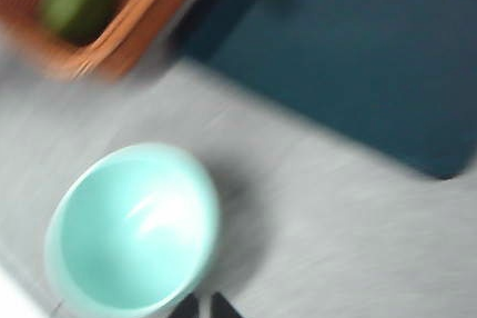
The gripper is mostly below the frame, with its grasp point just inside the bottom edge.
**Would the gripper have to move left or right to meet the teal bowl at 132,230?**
left

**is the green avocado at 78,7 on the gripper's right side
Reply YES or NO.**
NO

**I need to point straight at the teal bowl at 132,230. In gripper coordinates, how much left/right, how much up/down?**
5.5 centimeters left; 10.0 centimeters down

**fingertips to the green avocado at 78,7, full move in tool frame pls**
11.6 centimeters left; 6.1 centimeters up; 39.7 centimeters forward

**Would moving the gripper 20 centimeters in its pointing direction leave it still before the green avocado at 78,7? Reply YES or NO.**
YES

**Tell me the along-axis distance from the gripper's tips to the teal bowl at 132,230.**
25.1 centimeters

